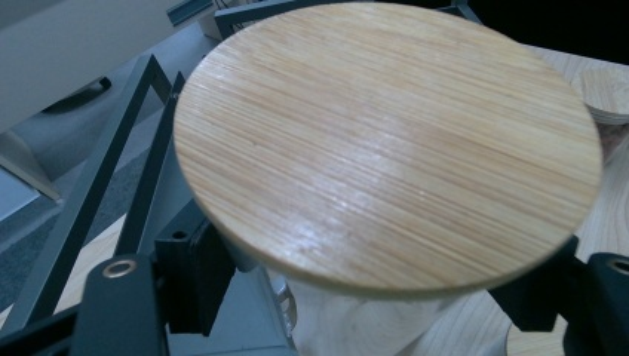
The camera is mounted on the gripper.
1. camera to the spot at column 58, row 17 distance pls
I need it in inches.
It's roughly 41.7 inches from the lens.
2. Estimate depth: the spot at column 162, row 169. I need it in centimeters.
It's roughly 27.9 centimeters from the lens.
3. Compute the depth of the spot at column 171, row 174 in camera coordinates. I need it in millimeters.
Estimated at 276 millimeters.
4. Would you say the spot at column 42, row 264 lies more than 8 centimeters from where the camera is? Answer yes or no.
Yes.
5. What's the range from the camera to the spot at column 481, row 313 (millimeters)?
Somewhere near 260 millimeters.
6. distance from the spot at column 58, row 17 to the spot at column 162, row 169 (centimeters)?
Around 118.2 centimeters.
